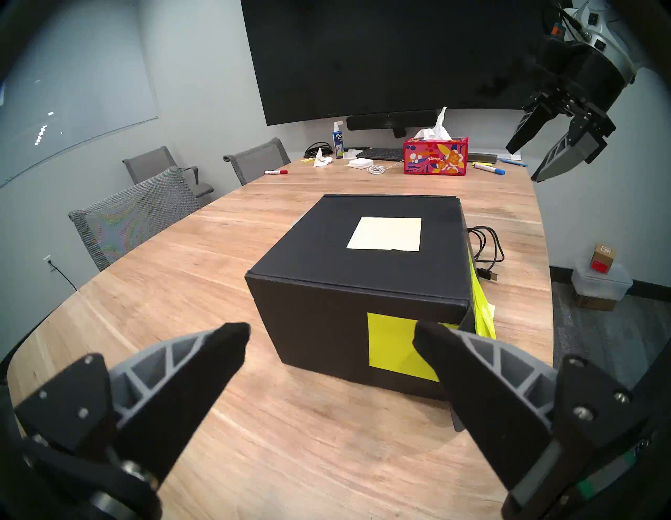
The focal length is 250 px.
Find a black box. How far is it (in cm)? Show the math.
Pixel: (331, 302)
Endpoints: (252, 295), (472, 297)
Span in the image = sqrt((472 - 252)**2 + (297 - 295)**2) = 220 px
True span ~ 20.8 cm
Depth = focal length * true span / span in the image = 250 * 20.8 / 220 = 23.6 cm
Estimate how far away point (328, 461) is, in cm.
23.3
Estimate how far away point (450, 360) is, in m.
0.083
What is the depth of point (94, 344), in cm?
40.7
